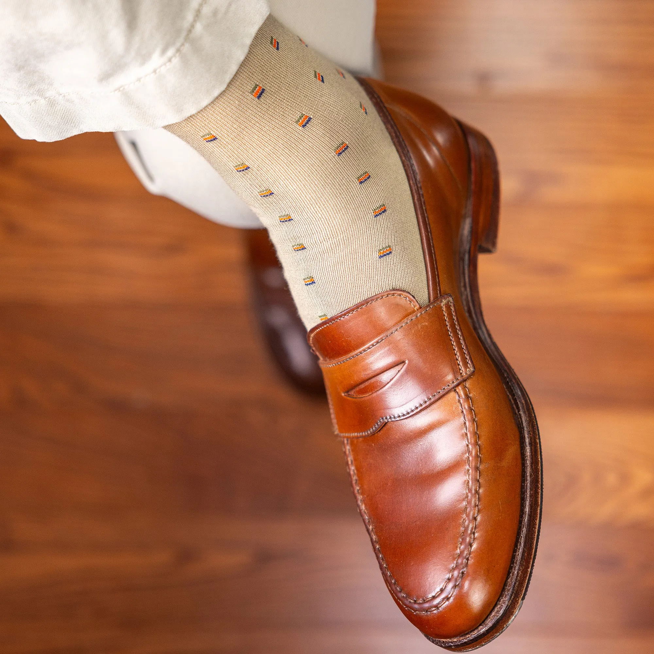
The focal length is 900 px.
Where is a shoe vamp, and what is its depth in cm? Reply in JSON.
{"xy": [416, 495], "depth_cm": 42.1}
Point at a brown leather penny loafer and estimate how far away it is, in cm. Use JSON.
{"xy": [438, 401], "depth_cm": 41.8}
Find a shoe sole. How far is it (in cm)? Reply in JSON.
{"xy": [519, 397], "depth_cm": 44.2}
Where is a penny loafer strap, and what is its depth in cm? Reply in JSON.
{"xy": [398, 371], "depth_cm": 41.4}
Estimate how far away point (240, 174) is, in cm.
40.0
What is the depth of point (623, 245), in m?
0.573
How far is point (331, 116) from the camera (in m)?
0.402
